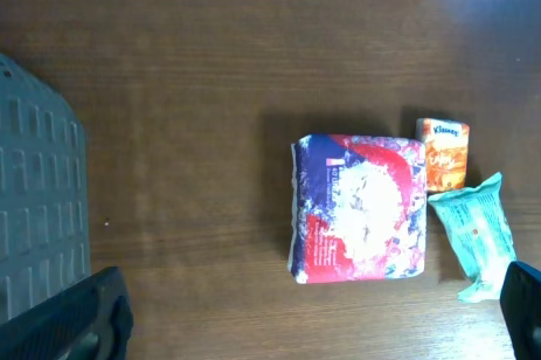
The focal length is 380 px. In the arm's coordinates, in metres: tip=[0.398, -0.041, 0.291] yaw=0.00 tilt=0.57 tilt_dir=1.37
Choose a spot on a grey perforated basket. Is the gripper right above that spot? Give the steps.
Grey perforated basket: at (16, 250)
Where the gripper would land: (280, 214)
Error right in the picture ≈ -0.167 m
Error up in the picture ≈ -0.015 m
Picture right, in the arm's axes = (cos(yaw), sin(yaw)) = (cos(0.00), sin(0.00)) = (1.000, 0.000)
Picture up, in the arm's axes = (-sin(yaw), cos(yaw)) = (0.000, 1.000)
Move = error right × picture right + error up × picture up = -0.167 × (1.000, 0.000) + (-0.015) × (0.000, 1.000) = (-0.167, -0.015) m
New position = tip + move = (0.398, -0.041) + (-0.167, -0.015) = (0.231, -0.056) m
Distance to move = √((-0.167)² + (-0.015)²) = 0.168 m
Lined up (within 0.02 m)? 0.168 ≥ 0.02, so no
